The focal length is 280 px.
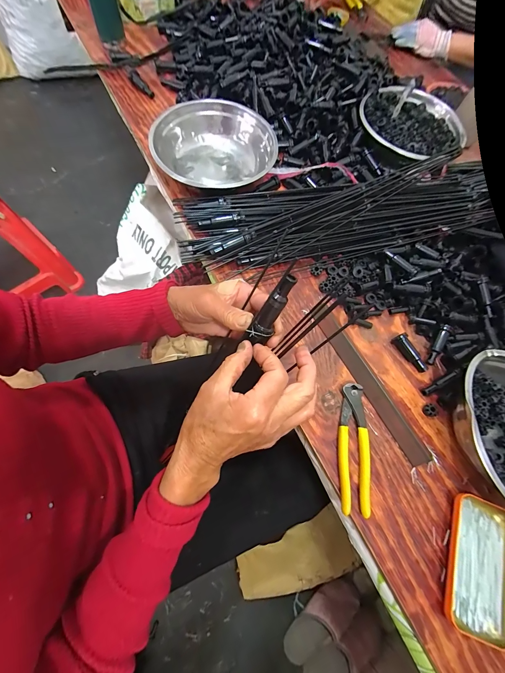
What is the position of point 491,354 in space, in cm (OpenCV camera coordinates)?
(35.2, 2.6, 41.3)

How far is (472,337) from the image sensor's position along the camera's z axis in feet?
1.515

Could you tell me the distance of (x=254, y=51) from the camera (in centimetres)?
64.4

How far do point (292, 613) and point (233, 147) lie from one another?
1337 mm

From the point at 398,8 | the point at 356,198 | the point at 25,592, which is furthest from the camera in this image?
the point at 398,8

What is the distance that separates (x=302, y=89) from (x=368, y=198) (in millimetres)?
344

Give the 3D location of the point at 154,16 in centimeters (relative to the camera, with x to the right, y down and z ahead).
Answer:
(-25.4, -82.8, 72.7)

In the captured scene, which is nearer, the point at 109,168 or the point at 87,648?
the point at 87,648

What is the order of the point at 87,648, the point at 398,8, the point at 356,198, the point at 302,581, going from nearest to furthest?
the point at 87,648 → the point at 356,198 → the point at 302,581 → the point at 398,8

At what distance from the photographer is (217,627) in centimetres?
89.0

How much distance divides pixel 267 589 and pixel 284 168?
3.824 ft

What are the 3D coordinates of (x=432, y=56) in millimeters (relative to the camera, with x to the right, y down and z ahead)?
(558, -869, 870)

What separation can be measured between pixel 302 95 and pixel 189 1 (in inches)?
18.85

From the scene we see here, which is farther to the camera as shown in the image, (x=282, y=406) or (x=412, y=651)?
(x=412, y=651)

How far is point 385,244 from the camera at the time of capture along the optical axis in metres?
0.497

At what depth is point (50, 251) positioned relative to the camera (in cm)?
113.0

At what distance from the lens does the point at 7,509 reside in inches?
7.71

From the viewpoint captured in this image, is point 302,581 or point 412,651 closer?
point 412,651

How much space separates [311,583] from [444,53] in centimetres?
167.5

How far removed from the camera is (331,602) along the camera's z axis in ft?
2.938

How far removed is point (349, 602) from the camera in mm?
885

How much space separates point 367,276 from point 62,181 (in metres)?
1.811

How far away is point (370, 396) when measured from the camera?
1.358 feet
